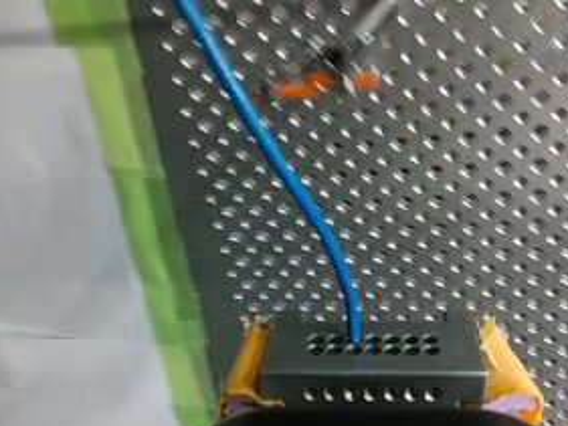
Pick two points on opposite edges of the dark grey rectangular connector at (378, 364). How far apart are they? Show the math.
Actual size ≈ 4.0 cm
Endpoints: (265, 364), (482, 364)
Apparent size = 482 − 265 = 217 px
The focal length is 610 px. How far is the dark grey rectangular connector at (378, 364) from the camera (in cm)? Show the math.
Depth = focal length × actual size / apparent size = 610 × 4.0 / 217 = 11.2 cm
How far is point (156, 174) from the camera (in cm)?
40.8
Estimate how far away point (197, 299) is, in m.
0.459
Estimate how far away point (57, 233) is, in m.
0.459
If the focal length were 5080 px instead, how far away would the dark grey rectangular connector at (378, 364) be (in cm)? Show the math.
Depth = focal length × actual size / apparent size = 5080 × 4.0 / 217 = 93.6 cm
